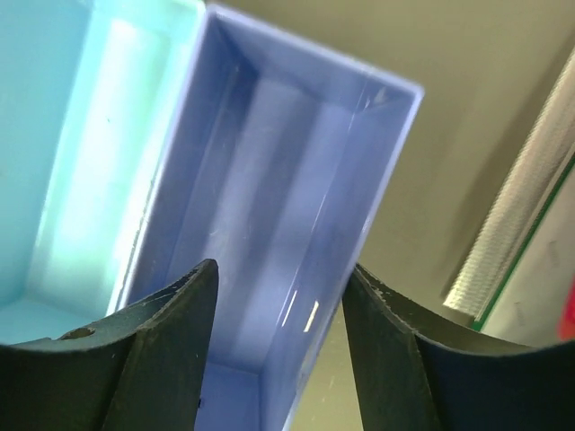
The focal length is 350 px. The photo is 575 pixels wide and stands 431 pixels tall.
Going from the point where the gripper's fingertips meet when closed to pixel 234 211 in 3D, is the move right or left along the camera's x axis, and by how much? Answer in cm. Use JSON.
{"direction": "left", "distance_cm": 2.4}

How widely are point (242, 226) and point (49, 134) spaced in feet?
0.344

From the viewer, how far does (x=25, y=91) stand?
14.6cm

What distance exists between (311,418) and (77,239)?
0.564ft

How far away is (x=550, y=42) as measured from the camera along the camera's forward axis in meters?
0.176

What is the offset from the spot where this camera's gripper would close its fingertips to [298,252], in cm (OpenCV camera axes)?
(1.0, -0.2, 4.3)

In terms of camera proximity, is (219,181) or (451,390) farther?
(219,181)

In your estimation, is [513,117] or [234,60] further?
[513,117]

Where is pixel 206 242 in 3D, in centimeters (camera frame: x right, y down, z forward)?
(-4.4, 1.3, 19.0)

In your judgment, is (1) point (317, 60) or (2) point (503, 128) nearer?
(1) point (317, 60)

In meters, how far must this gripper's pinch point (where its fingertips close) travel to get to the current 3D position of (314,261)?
0.028

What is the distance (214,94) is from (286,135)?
0.043 meters

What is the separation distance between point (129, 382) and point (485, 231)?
0.188 m

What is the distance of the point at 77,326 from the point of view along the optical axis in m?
0.189

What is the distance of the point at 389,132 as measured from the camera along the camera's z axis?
0.410 feet

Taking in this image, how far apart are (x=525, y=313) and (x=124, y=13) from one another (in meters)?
0.259

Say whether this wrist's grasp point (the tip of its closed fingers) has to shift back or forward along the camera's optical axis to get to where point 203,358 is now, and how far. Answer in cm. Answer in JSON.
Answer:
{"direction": "back", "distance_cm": 2.7}

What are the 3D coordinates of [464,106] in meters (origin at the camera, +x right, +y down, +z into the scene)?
(0.092, -0.058, 0.181)

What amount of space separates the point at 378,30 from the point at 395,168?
0.070 m

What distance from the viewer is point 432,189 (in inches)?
7.44

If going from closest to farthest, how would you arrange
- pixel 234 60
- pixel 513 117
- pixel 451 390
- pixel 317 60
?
pixel 451 390
pixel 317 60
pixel 234 60
pixel 513 117

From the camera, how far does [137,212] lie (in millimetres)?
187

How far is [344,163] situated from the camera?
173 millimetres

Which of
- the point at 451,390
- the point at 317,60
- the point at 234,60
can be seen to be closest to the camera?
the point at 451,390

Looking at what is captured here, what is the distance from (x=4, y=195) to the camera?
15.5 centimetres

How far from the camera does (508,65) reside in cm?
17.7

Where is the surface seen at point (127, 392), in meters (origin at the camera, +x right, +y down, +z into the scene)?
(-0.029, 0.032, 0.064)
